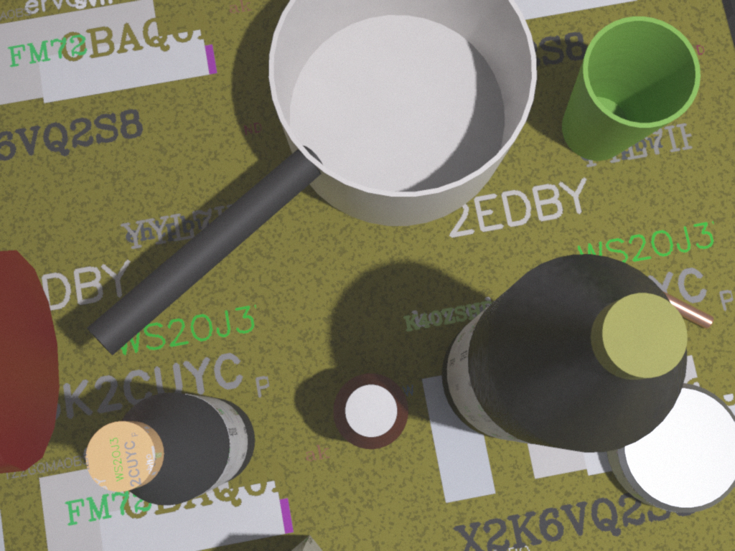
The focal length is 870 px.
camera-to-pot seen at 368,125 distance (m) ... 0.637
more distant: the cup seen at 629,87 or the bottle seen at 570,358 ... cup
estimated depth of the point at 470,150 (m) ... 0.635
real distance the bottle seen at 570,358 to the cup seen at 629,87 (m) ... 0.341
